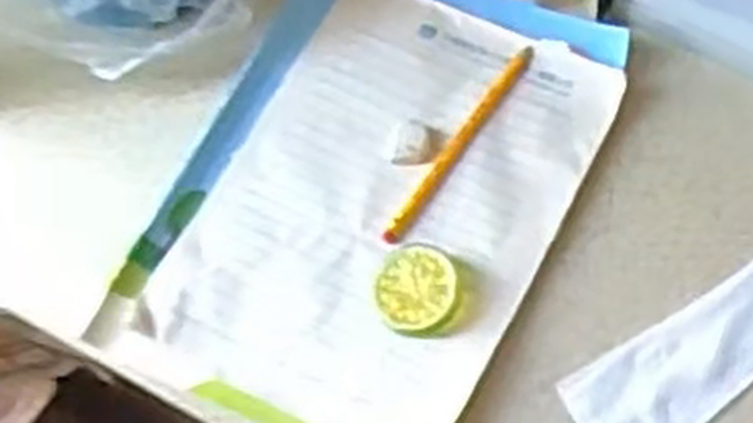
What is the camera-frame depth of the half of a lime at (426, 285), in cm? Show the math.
Opposite edges: (372, 290), (468, 290)
True span across the view ≈ 5.1 cm
Span in pixels = 468 − 372 = 96 px
Focal length ≈ 1230 px
Distance = focal length × true span / span in pixels = 1230 × 5.1 / 96 = 65.3 cm
